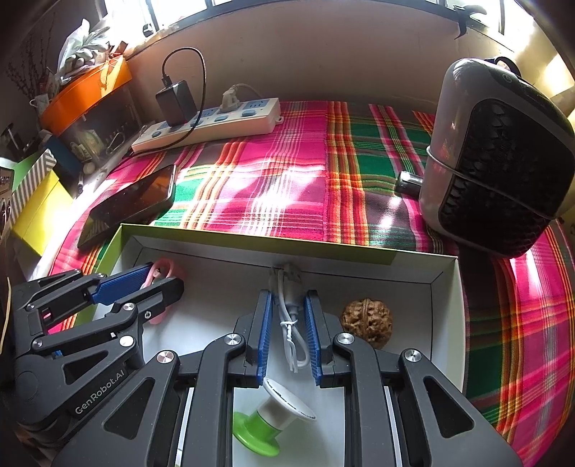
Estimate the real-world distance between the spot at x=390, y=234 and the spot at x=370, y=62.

About 0.323 m

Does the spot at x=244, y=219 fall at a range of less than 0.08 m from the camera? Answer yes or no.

No

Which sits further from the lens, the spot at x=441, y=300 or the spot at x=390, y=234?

The spot at x=390, y=234

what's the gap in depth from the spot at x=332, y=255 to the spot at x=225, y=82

About 0.228 m

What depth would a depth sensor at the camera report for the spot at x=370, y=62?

About 0.261 m

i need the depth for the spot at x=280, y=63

About 0.301 m

